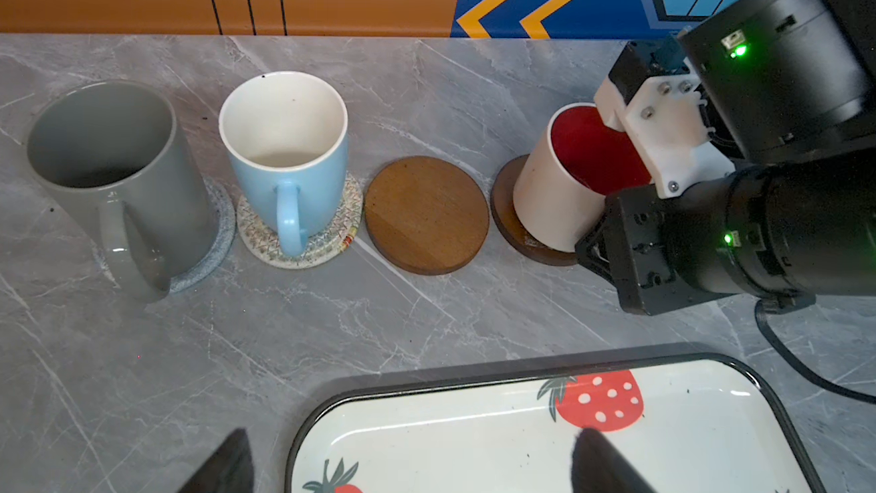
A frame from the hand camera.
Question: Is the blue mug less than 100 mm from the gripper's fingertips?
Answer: No.

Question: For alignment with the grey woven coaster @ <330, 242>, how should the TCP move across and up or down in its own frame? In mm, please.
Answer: left: 65, down: 108

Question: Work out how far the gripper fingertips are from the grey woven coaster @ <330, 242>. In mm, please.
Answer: 285

